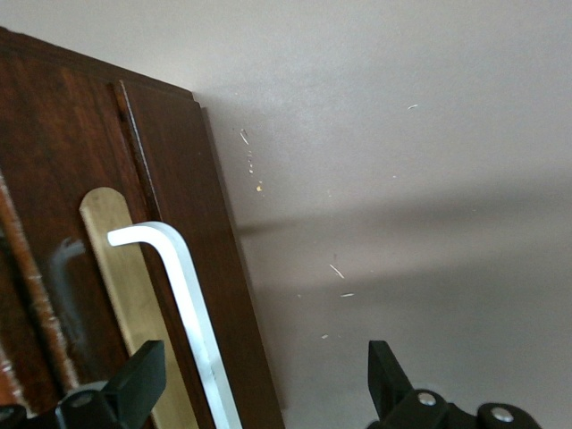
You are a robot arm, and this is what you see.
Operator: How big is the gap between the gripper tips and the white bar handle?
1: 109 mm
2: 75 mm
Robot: 2
